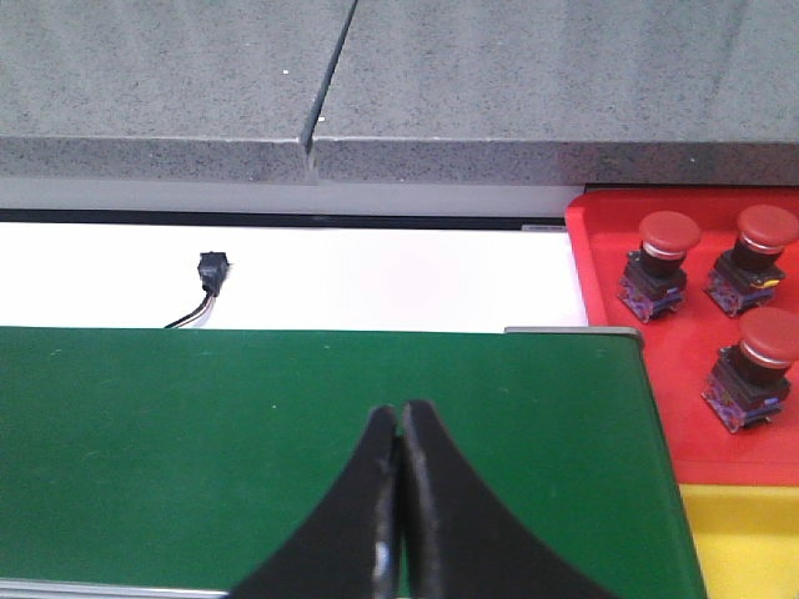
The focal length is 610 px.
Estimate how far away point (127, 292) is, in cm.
49.4
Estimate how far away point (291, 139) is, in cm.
46.8
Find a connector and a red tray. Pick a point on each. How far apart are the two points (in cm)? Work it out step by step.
Connector: pixel (212, 267), depth ~ 48.9 cm
Red tray: pixel (683, 342), depth ~ 43.1 cm
Difference in the image plane ~ 35.0 cm
Depth difference = 48.9 - 43.1 = 5.8 cm
Distance = sqrt(difference in the image plane**2 + depth difference**2) = sqrt(35.0**2 + 5.8**2) = 35.5 cm
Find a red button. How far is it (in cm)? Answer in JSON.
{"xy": [669, 231], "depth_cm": 40.1}
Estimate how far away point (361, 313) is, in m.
0.469
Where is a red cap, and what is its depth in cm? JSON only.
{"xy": [769, 225], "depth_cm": 40.1}
